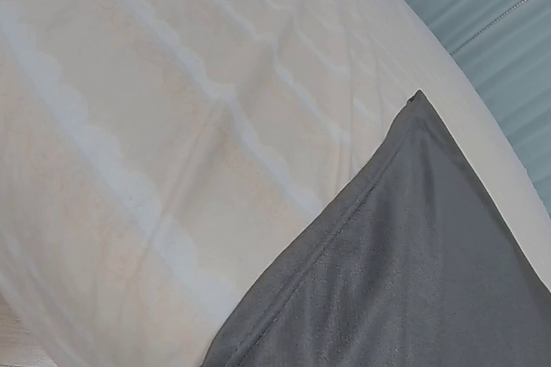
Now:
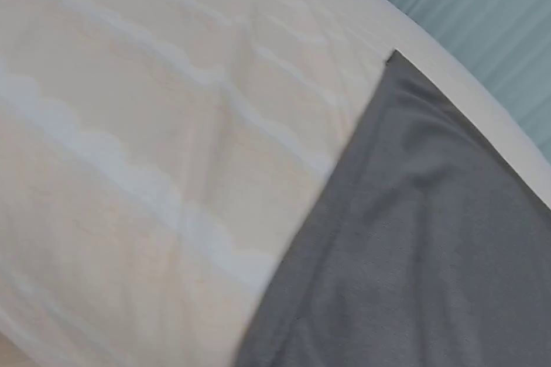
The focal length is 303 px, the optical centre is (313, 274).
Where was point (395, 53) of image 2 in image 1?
[419, 95]
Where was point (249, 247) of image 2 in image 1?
[211, 266]
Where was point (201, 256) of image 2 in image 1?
[165, 265]
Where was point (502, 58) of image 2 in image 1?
[534, 118]
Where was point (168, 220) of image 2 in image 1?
[144, 227]
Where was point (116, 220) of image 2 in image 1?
[98, 217]
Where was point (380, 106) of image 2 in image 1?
[385, 148]
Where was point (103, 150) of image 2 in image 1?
[102, 148]
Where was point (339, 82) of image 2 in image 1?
[351, 117]
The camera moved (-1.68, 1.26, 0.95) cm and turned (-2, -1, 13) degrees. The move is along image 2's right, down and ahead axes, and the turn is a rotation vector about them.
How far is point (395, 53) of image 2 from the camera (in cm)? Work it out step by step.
Match in image 1: (419, 95)
Lens distortion: too large to triangulate
Estimated depth ≈ 34.1 cm
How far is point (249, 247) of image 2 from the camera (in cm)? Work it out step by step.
Match in image 1: (211, 266)
Lens distortion: small
Corrected for the turn = (211, 266) rotated by (2, 1, -13) degrees = (216, 278)
Parallax in x = 216 − 249 = -33 px
Pixels from centre = 216 − 313 = -97 px
Depth = (focal length × move right − pixels from centre × move ahead) ÷ parallax = (303 × (-1.68) − (-97) × 0.95) ÷ (-33) = (-509.04 − (-92.15)) ÷ (-33) = -416.89 ÷ (-33) = 12.6 cm
